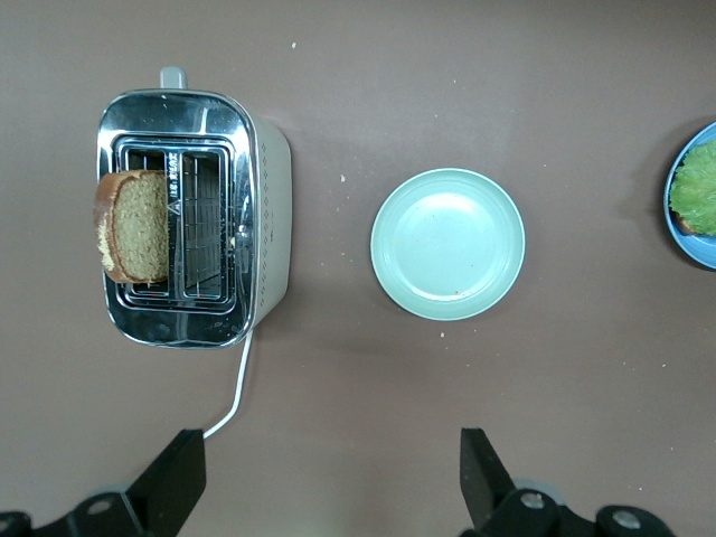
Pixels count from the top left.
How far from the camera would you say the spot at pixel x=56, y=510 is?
0.68 m
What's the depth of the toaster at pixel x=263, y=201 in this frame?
0.43 m
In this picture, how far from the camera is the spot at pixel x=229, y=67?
0.56 m
